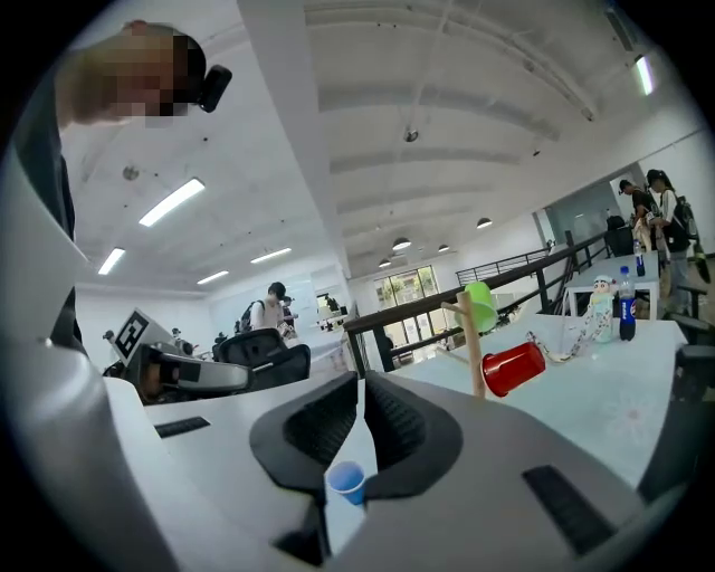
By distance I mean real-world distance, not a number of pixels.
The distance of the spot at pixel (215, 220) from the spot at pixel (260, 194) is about 1.40 meters.
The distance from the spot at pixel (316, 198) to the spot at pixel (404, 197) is 3.86 meters.
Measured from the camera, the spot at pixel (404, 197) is 4.59 meters away.
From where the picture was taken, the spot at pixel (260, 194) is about 3.10 meters away.
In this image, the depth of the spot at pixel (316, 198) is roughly 1.63 meters.
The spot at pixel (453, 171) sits 3.77 meters from the camera.
